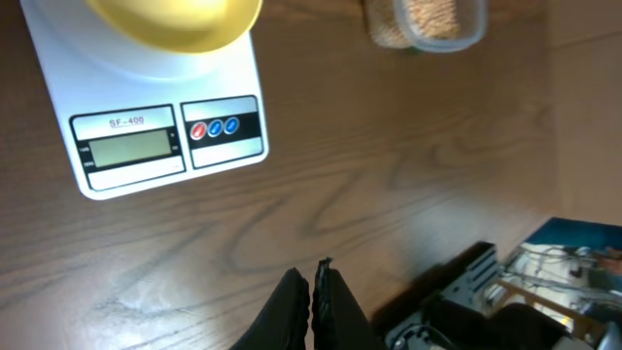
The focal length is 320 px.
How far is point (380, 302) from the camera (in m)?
0.424
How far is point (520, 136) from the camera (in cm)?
64.2
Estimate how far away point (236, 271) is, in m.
0.306
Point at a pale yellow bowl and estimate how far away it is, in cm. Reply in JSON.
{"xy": [180, 25], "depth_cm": 22.9}
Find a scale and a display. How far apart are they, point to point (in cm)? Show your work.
Scale: pixel (158, 110), depth ≈ 24.2 cm
Display: pixel (139, 146), depth ≈ 23.8 cm
Offset in the image plane ≈ 3.1 cm
Depth offset = 24.2 - 23.8 = 0.4 cm
Straight-line distance = √(offset in the image plane² + depth offset²) = √(3.1² + 0.4²) = 3.1 cm
